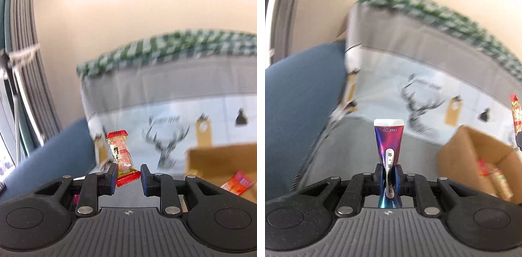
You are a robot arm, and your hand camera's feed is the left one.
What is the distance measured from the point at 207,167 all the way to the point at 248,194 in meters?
0.143

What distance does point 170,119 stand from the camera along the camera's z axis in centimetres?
57.0

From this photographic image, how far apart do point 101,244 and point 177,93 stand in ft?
1.918

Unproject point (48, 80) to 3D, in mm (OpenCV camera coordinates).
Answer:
(-587, -356, 932)

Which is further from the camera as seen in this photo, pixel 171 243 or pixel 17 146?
pixel 17 146

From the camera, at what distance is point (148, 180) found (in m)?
0.100

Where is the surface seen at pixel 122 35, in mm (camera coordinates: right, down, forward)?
(-35, -514, 699)

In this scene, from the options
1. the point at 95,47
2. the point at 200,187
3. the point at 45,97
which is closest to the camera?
the point at 200,187

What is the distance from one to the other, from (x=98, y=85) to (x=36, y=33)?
31.66 inches

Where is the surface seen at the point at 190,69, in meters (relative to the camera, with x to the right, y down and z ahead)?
(0.248, -0.236, 0.521)

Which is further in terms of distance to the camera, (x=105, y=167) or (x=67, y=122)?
(x=67, y=122)

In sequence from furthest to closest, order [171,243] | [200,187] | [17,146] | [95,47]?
[95,47] → [17,146] → [200,187] → [171,243]

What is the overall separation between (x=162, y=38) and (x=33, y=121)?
0.822 meters

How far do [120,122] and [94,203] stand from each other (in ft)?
1.913

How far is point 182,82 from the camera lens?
54.2 cm

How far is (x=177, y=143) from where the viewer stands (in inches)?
21.81

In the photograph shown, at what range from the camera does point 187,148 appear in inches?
21.19

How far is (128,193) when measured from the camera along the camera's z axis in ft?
1.375

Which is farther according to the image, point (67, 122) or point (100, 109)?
point (67, 122)

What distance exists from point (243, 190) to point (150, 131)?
0.415 m

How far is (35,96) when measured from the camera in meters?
0.821

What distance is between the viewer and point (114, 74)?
0.621m

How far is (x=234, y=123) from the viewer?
47.0 cm
